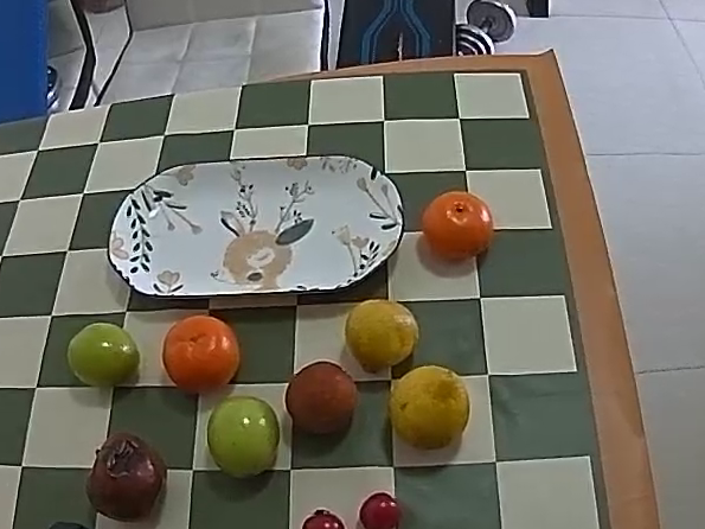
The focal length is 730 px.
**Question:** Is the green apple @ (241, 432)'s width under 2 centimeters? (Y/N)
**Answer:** N

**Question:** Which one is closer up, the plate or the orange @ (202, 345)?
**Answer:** The orange is closer.

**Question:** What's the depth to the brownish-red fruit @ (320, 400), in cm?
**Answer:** 53.4 centimeters or so.

